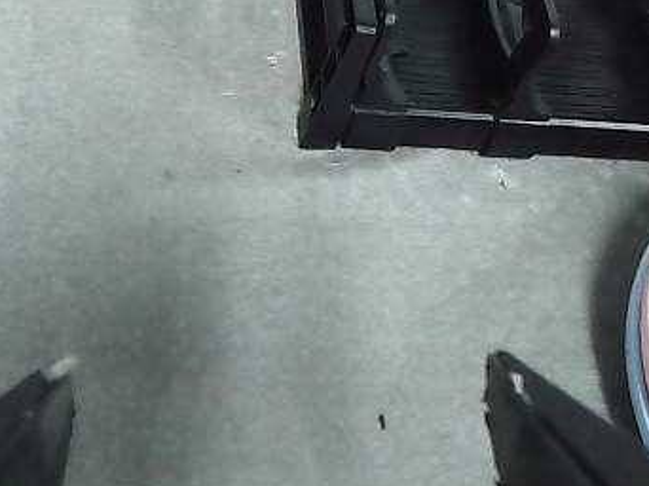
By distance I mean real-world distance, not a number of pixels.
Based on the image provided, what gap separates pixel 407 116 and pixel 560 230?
84 millimetres

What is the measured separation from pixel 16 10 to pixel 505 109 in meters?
0.209

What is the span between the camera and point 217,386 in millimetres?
306

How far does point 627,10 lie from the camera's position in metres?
0.433

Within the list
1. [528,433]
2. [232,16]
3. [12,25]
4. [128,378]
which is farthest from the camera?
[232,16]

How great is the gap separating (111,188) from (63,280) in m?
0.041

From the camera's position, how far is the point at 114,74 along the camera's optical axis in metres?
0.348

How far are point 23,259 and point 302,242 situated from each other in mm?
105

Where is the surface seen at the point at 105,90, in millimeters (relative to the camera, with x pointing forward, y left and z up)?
(344, 89, 62)

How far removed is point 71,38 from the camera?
350 millimetres

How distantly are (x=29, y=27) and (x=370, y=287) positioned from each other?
17.7 centimetres

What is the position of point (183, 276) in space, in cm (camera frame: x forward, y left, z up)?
(31.9, 5.3, -1.2)

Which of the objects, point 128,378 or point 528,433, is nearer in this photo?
point 528,433

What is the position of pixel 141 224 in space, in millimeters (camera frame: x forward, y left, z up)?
(324, 69, 7)

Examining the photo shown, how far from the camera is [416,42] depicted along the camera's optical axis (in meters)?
0.389

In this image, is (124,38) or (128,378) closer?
(128,378)

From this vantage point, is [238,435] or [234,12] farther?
[234,12]

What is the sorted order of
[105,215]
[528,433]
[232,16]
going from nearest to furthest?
[528,433] → [105,215] → [232,16]

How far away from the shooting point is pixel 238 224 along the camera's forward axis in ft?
1.097

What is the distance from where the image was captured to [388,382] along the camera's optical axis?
12.76 inches

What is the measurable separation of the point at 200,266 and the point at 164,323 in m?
0.026

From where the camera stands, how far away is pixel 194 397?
0.991ft

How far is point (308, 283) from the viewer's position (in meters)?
0.332
